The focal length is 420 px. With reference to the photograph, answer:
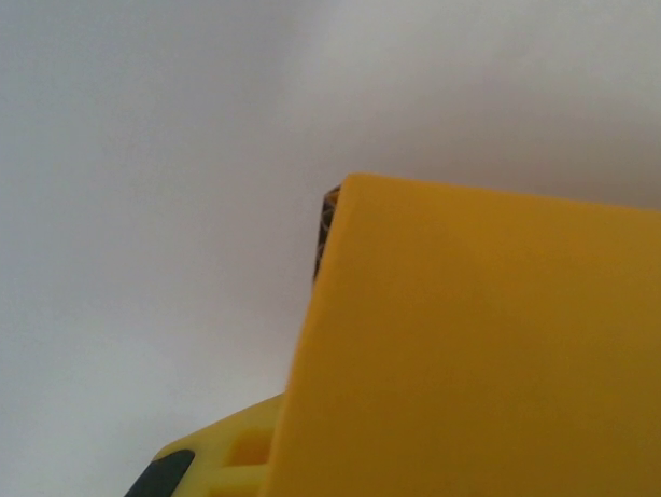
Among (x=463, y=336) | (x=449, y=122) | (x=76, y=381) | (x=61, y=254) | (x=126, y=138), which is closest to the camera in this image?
(x=463, y=336)

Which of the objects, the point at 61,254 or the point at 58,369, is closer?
the point at 61,254

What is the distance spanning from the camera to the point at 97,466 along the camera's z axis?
16.7 cm

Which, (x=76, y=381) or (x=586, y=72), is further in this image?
(x=76, y=381)

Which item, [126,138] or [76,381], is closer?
[126,138]

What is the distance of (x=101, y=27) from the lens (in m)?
0.096

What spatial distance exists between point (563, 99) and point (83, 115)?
0.110 m

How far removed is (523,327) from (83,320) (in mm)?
133

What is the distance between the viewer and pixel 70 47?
0.100 meters

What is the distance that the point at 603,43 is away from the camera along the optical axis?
73mm

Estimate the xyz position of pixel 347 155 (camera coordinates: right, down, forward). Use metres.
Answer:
(0.004, -0.020, 0.092)

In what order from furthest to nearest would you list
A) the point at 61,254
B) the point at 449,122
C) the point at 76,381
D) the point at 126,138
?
the point at 76,381
the point at 61,254
the point at 126,138
the point at 449,122

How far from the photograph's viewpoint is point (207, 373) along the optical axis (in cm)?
12.9

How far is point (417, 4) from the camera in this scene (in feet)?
0.256

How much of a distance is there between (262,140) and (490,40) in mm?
51

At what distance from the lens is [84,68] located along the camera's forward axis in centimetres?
10.1

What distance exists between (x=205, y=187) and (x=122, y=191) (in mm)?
26

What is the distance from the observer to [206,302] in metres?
0.119

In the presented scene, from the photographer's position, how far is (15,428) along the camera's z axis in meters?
0.173

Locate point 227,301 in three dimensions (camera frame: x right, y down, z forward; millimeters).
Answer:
(-28, 15, 116)

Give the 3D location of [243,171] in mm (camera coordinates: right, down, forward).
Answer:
(-21, -18, 100)

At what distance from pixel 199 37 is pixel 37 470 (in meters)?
0.196
